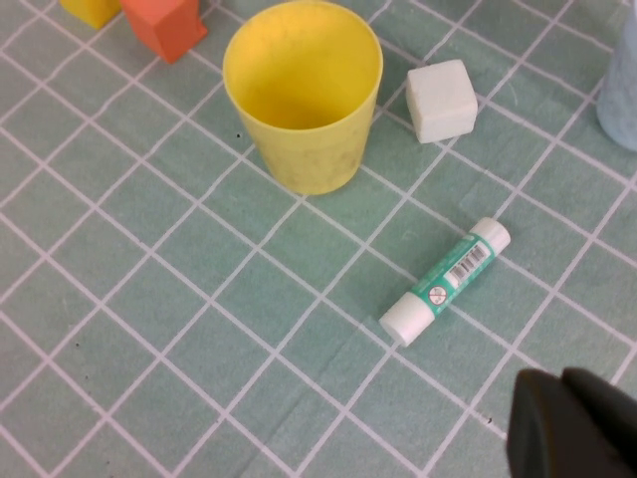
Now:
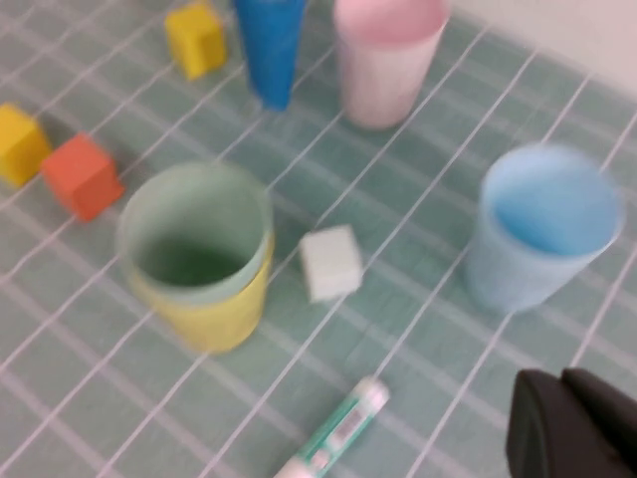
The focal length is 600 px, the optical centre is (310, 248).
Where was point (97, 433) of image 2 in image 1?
[196, 270]
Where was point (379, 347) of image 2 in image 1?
[498, 189]
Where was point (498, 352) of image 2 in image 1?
[635, 195]
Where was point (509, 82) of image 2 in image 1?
out of view
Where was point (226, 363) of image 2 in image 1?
[328, 205]
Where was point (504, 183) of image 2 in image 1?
out of view
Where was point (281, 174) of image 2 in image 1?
[380, 12]
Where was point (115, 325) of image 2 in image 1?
[209, 166]
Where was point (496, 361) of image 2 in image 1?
[633, 206]
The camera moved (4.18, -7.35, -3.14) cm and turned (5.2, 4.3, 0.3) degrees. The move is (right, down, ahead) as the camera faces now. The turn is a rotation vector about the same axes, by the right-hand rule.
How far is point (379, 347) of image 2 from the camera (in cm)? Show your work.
Same point in image 1: (498, 189)
Lens distortion: small
Without the rotation = (498, 189) rotated by (-5.2, -4.3, -0.3) degrees = (449, 243)
Parallax in y = 243 − 347 = -104 px
Pixels from centre = 243 − 248 = -5 px
Depth = (focal length × move down − pixels from centre × move ahead) ÷ parallax = (600 × (-7.35) − (-5) × (-3.14)) ÷ (-104) = (-4410 − 15.7) ÷ (-104) = -4425.7 ÷ (-104) = 42.6 cm
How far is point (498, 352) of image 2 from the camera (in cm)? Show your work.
Same point in image 1: (635, 195)
Lens distortion: small
Without the rotation = (635, 195) rotated by (-5.2, -4.3, -0.3) degrees = (578, 249)
Parallax in y = 249 − 352 = -103 px
Pixels from centre = 249 − 248 = 1 px
Depth = (focal length × move down − pixels from centre × move ahead) ÷ parallax = (600 × (-7.35) − 1 × (-3.14)) ÷ (-103) = (-4410 − (-3.14)) ÷ (-103) = -4406.86 ÷ (-103) = 42.8 cm
